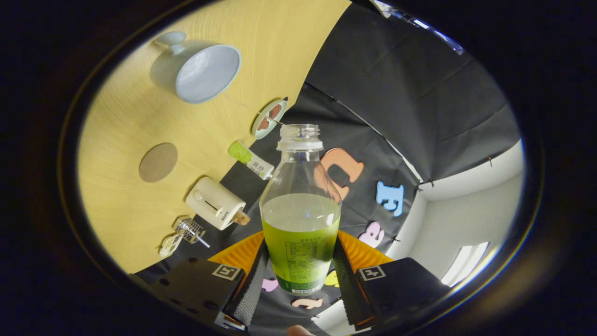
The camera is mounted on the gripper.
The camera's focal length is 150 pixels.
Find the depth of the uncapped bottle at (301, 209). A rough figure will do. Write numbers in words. Ten centimetres
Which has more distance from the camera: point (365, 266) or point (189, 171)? Point (189, 171)
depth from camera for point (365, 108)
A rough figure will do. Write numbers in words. Eighty-five centimetres
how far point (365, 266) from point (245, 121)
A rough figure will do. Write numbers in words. Fifty-eight centimetres
